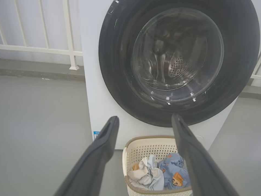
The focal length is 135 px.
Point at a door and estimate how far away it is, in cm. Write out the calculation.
Pixel: (111, 68)
Edges: (99, 63), (256, 63)
Apparent size = 256 - 99 = 157 px
True size ≈ 46.7 cm
Distance from the camera = focal length * true size / apparent size = 135 * 46.7 / 157 = 40.2 cm
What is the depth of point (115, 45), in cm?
37.9
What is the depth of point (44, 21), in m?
1.030
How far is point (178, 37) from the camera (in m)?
0.434
